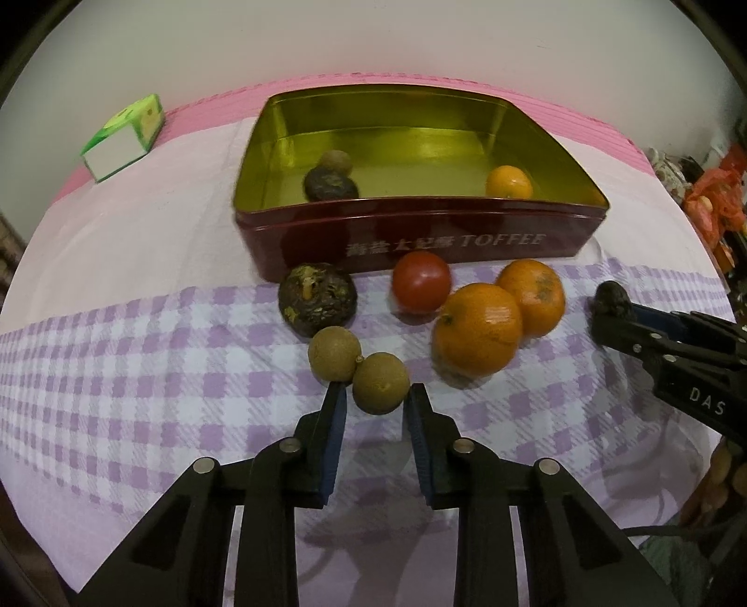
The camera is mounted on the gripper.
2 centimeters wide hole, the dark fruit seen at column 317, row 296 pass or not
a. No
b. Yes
a
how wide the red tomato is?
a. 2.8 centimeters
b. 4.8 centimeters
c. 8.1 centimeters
a
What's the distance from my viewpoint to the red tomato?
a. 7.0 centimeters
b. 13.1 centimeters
b
